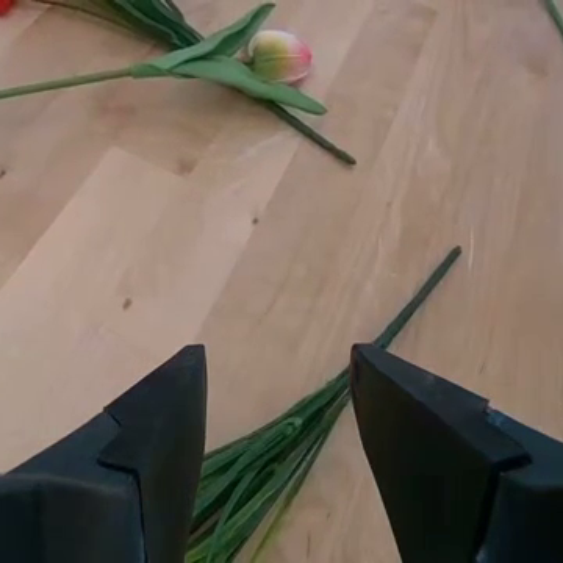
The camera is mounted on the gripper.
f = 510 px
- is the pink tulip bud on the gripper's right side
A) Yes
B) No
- A
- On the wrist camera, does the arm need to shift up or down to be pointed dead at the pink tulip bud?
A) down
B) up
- B
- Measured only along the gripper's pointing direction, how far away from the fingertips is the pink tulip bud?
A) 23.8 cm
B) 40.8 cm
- A
